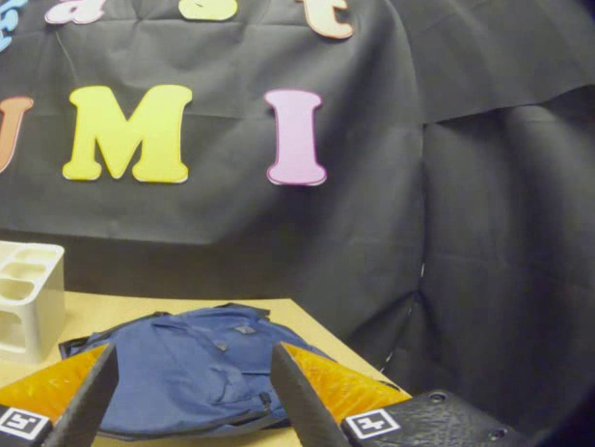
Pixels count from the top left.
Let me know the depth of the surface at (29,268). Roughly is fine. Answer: It's 43 centimetres away.
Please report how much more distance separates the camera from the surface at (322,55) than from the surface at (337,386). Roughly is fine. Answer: Something like 76 centimetres.
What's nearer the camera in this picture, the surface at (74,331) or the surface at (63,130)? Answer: the surface at (74,331)
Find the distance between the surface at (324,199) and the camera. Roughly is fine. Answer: Its depth is about 89 centimetres.
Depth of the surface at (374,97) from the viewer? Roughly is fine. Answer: About 90 centimetres.
